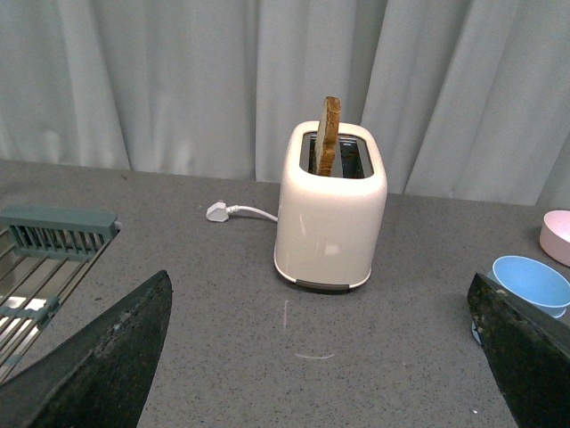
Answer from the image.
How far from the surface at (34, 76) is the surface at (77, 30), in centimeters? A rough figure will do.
15cm
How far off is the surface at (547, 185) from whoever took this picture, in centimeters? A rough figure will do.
70cm
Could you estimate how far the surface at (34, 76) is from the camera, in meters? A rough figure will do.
0.66m
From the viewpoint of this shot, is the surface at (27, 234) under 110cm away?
Yes
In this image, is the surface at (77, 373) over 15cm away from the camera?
No
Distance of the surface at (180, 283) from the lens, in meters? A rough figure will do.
0.49m
